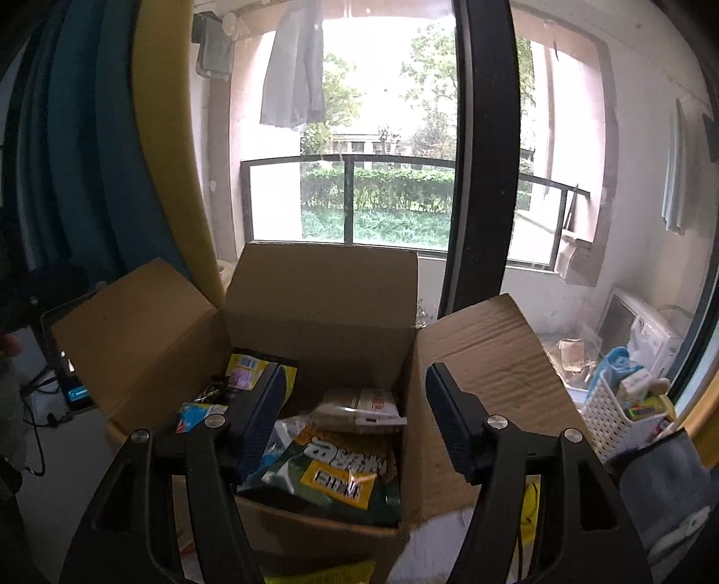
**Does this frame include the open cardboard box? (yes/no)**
Yes

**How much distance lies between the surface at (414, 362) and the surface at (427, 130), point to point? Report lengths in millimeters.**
The surface at (414, 362) and the surface at (427, 130) sit about 1650 millimetres from each other.

